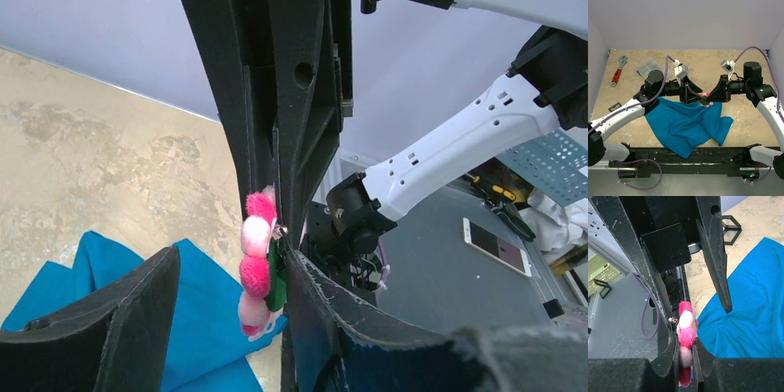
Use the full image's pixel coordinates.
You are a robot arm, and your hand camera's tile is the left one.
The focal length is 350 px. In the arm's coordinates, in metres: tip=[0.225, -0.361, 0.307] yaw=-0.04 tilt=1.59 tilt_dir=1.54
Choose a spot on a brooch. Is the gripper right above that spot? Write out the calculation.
Brooch: pixel (257, 262)
Going straight down, the gripper lands at: (232, 255)
Gap right in the picture ~ 0.008 m
Gap up in the picture ~ -0.006 m
Picture right, in the arm's axes = (cos(yaw), sin(yaw)) = (cos(-0.04), sin(-0.04)) = (0.999, -0.040)
Picture up, in the arm's axes = (-sin(yaw), cos(yaw)) = (0.040, 0.999)
Move = gap right * picture right + gap up * picture up = 0.008 * (0.999, -0.040) + (-0.006) * (0.040, 0.999) = (0.008, -0.006) m
New position = tip + move = (0.225, -0.361) + (0.008, -0.006) = (0.233, -0.367) m
Distance to move = sqrt(0.008**2 + (-0.006)**2) = 0.010 m
Lined up (within 0.02 m)? 0.010 < 0.02, so yes
